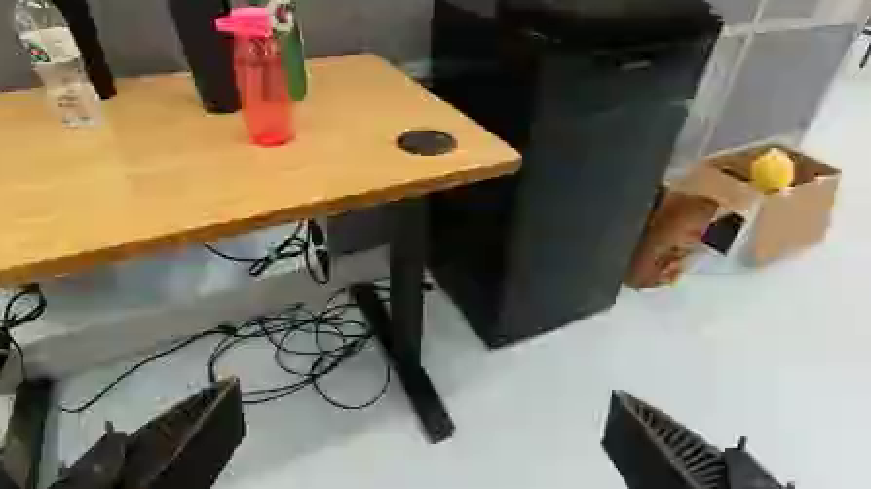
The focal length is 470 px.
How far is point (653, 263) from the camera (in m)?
1.548
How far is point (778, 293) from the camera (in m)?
1.606
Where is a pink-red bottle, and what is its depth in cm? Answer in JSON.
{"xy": [256, 53], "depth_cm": 62.9}
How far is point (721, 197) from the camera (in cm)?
159.9
